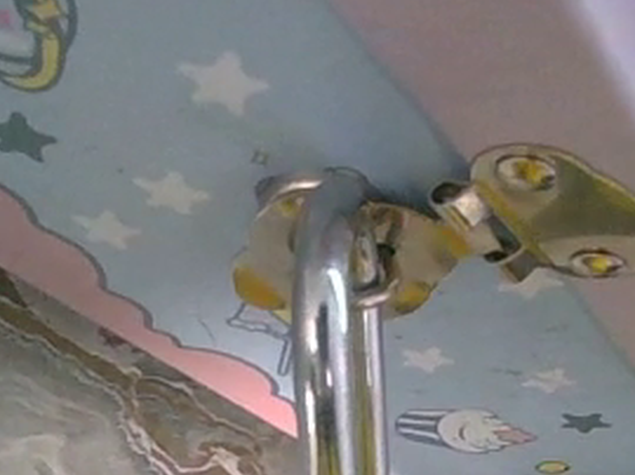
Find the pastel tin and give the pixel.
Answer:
[1, 67]

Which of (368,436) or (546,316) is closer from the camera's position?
(368,436)

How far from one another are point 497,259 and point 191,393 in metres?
0.09

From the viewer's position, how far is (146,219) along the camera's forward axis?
9.7 centimetres

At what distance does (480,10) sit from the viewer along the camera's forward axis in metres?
0.07

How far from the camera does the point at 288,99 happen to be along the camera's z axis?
7.8 cm

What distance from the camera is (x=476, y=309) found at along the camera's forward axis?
4.08 inches

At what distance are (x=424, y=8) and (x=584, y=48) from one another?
12mm

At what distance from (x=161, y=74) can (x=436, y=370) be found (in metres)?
0.06

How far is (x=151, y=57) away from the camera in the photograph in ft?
0.25

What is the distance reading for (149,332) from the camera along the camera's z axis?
12.1 cm

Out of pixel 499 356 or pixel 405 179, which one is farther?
pixel 499 356

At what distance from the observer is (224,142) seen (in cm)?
8.4

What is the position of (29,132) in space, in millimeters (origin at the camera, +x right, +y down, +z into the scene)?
(-27, -9, 87)

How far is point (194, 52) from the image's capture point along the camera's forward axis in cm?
7.5

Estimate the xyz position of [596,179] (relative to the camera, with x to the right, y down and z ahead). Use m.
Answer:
(0.024, -0.005, 0.080)

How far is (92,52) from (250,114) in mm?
14
